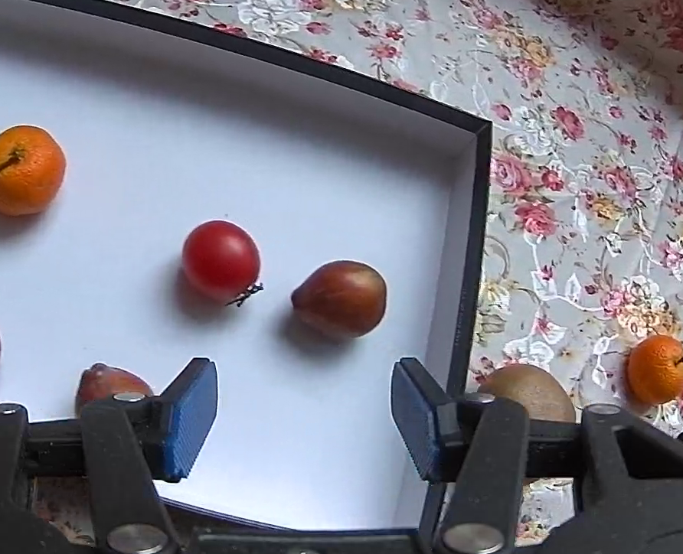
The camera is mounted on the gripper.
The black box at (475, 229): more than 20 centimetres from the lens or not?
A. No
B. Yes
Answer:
B
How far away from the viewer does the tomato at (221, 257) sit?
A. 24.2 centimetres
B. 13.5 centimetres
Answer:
A
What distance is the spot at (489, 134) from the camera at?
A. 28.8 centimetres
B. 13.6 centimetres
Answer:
A
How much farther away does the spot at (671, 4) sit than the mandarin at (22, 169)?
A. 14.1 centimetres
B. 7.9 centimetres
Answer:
A
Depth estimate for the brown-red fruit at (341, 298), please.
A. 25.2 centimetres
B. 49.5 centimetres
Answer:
A
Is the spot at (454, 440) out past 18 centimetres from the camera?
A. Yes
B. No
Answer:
B
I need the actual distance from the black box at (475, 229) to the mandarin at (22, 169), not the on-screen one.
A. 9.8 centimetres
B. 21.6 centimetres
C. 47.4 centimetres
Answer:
B
